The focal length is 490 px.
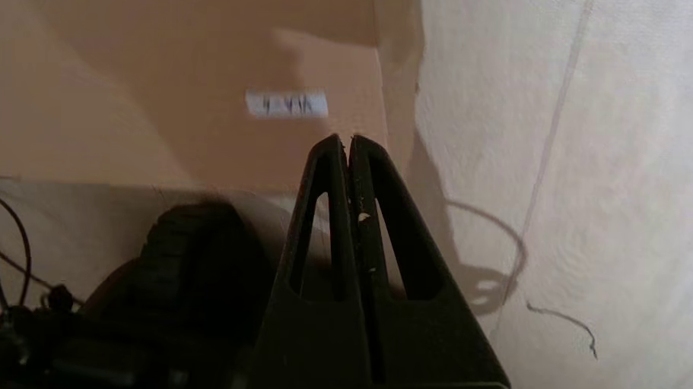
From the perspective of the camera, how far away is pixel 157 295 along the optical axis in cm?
47.9

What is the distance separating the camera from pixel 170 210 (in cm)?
52.7

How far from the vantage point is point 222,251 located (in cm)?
53.1

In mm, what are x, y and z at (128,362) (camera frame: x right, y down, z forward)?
(-182, 140, 400)

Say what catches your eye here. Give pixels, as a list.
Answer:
- box [138, 28]

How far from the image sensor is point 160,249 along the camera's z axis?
48.8 centimetres

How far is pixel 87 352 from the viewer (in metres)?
0.41

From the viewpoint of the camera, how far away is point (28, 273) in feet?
2.88

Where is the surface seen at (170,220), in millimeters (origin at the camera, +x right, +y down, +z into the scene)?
(-189, 28, 513)

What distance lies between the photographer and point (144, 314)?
0.47m

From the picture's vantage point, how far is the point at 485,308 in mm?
591
